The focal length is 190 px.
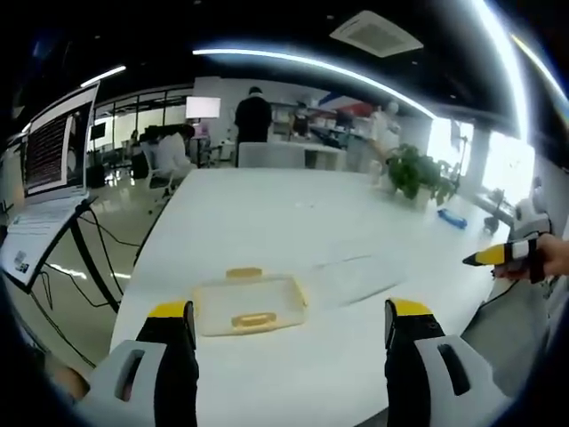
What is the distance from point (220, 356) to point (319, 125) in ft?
17.36

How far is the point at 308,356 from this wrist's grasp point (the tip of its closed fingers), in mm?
156

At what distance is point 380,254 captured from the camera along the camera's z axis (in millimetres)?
417

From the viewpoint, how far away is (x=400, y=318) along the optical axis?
0.241 ft

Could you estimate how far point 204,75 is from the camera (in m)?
3.19

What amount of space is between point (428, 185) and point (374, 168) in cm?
38.9

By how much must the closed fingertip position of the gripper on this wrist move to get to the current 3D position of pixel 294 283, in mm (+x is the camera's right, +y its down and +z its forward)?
(12, 73, 197)

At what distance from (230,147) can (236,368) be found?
2941 millimetres

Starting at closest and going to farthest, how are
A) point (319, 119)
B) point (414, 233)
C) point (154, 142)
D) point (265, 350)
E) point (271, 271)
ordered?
1. point (265, 350)
2. point (271, 271)
3. point (414, 233)
4. point (154, 142)
5. point (319, 119)

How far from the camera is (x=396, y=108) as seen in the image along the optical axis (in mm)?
1431

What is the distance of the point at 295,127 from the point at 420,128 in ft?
12.46

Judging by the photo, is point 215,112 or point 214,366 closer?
point 214,366

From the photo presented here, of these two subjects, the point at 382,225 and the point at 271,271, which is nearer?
the point at 271,271

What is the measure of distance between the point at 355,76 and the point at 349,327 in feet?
14.71

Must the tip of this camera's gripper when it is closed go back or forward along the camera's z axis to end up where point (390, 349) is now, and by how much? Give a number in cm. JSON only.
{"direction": "back", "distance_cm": 6.1}

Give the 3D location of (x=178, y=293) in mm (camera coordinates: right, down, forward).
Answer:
(-190, 134, 259)

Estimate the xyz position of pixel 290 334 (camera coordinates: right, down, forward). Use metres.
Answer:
(0.001, 0.169, 0.227)

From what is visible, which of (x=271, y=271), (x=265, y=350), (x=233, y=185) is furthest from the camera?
(x=233, y=185)

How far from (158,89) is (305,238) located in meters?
5.21

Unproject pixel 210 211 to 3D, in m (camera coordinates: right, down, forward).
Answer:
(-0.245, -0.009, 0.544)

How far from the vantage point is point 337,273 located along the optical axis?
1.157ft

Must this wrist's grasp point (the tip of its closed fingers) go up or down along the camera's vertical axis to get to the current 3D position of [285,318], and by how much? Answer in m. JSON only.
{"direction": "down", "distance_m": 0.105}

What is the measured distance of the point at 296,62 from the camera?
3.29 m

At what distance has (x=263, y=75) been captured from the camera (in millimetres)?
3669

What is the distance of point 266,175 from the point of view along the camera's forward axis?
98.6 cm

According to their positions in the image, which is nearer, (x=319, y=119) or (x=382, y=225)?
(x=382, y=225)

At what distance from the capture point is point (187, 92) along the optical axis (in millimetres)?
3370
